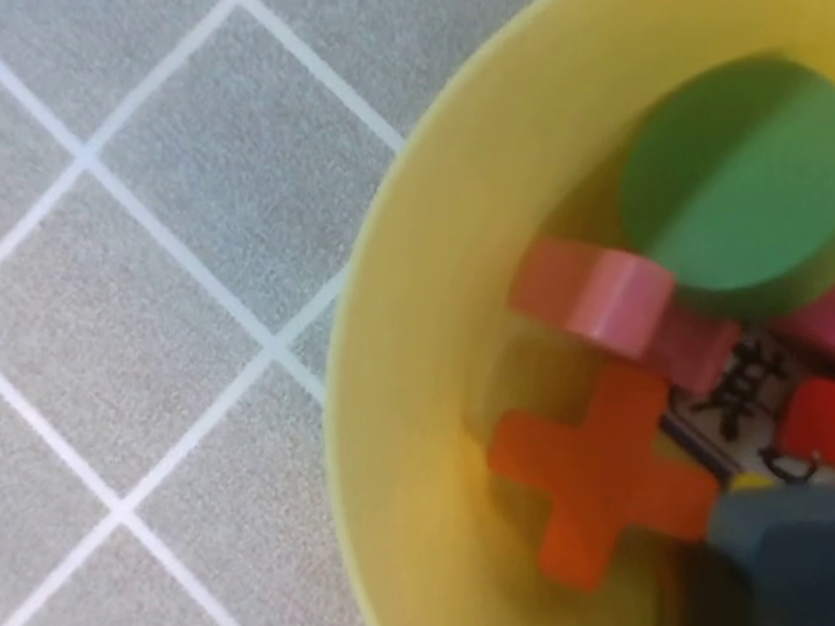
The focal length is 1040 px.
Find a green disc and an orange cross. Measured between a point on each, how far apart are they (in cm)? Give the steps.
Green disc: pixel (751, 185), depth ≈ 14.2 cm
Orange cross: pixel (597, 469), depth ≈ 15.2 cm
Offset in the image plane ≈ 4.4 cm
Depth offset = 15.2 - 14.2 = 1.0 cm
Total distance = √(offset in the image plane² + depth offset²) = √(4.4² + 1.0²) = 4.5 cm
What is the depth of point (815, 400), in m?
0.151
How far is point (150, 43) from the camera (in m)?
0.185
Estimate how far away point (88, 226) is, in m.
0.185
